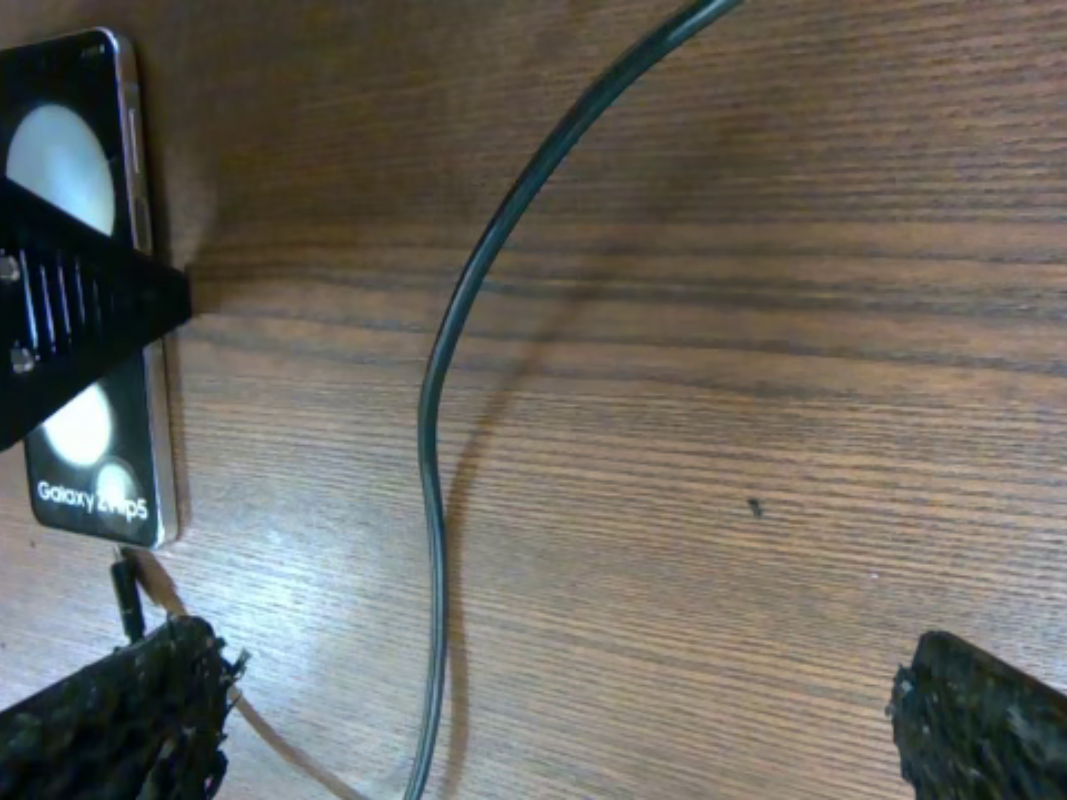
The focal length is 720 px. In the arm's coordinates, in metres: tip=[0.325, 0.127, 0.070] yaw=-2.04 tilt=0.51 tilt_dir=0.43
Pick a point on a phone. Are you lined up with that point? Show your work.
Phone: at (58, 87)
Spot straight below the gripper: (706, 512)
Error right in the image ≈ -0.209 m
Error up in the image ≈ 0.115 m
Image right, in the arm's axes = (cos(yaw), sin(yaw)) = (cos(-2.04), sin(-2.04)) = (-0.452, -0.892)
Image up, in the arm's axes = (-sin(yaw), cos(yaw)) = (0.892, -0.452)
Move = error right · image right + error up · image up = -0.209 · (-0.452, -0.892) + 0.115 · (0.892, -0.452) = (0.197, 0.134) m
New position = tip + move = (0.325, 0.127) + (0.197, 0.134) = (0.522, 0.261) m
Length of the move = √(0.197² + 0.134²) = 0.238 m
Lined up (within 0.02 m)? 0.238 ≥ 0.02, so no
